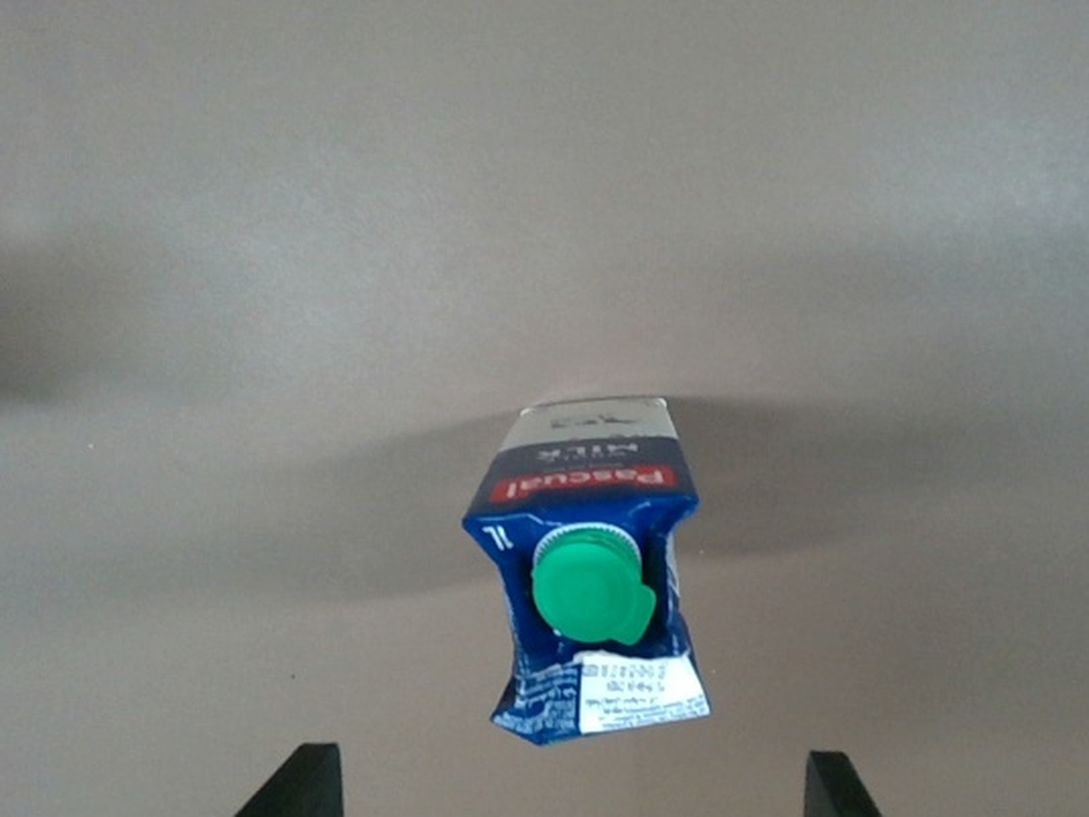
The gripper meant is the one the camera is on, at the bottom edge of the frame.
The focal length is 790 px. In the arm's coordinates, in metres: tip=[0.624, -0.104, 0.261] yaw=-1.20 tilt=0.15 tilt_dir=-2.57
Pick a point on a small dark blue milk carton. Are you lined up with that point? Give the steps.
Small dark blue milk carton: pixel (580, 507)
Where the gripper would land: (581, 653)
Error right in the image: about 0.001 m
Error up in the image: about 0.043 m
Image right, in the arm's axes = (cos(yaw), sin(yaw)) = (cos(-1.20), sin(-1.20)) = (0.362, -0.932)
Image up, in the arm's axes = (-sin(yaw), cos(yaw)) = (0.932, 0.362)
Move = error right * image right + error up * image up = 0.001 * (0.362, -0.932) + 0.043 * (0.932, 0.362) = (0.040, 0.015) m
Goal = tip + move = (0.624, -0.104) + (0.040, 0.015) = (0.664, -0.089) m
Length of the move = sqrt(0.040^2 + 0.015^2) = 0.043 m
Lined up (within 0.02 m)? 0.043 >= 0.02, so no
